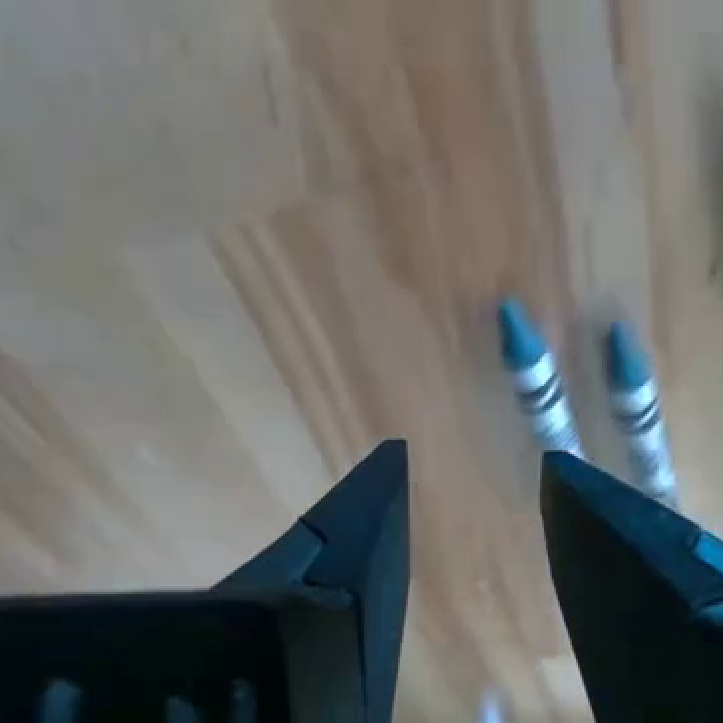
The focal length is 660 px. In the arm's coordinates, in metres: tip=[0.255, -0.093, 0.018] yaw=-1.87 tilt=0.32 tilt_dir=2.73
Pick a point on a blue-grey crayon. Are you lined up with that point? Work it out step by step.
Blue-grey crayon: pixel (535, 374)
Spot straight below the gripper: (487, 368)
Offset right in the picture ≈ 0.009 m
Offset up in the picture ≈ 0.001 m
Picture right, in the arm's axes = (cos(yaw), sin(yaw)) = (cos(-1.87), sin(-1.87)) = (-0.295, -0.956)
Picture up, in the arm's axes = (-sin(yaw), cos(yaw)) = (0.956, -0.295)
Move = offset right · picture right + offset up · picture up = 0.009 · (-0.295, -0.956) + 0.001 · (0.956, -0.295) = (-0.002, -0.009) m
New position = tip + move = (0.255, -0.093) + (-0.002, -0.009) = (0.253, -0.102) m
Length of the move = √((-0.002)² + (-0.009)²) = 0.009 m
Lined up (within 0.02 m)? 0.009 < 0.02, so yes
